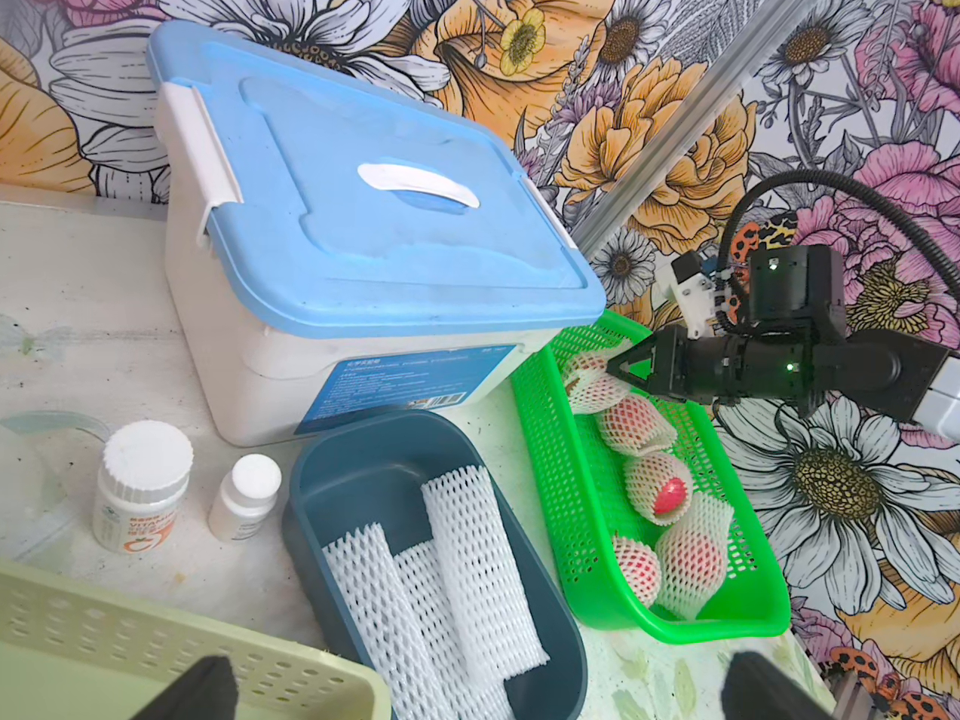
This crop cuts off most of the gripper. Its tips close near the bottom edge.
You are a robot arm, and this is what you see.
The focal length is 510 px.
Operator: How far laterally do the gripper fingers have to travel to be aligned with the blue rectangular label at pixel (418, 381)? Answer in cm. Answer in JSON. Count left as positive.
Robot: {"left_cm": 5.6}
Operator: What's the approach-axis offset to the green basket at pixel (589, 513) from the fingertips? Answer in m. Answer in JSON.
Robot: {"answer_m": 0.285}
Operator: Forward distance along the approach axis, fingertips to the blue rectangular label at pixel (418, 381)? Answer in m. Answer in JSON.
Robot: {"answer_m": 0.322}
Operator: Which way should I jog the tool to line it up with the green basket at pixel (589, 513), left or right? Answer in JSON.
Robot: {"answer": "right"}
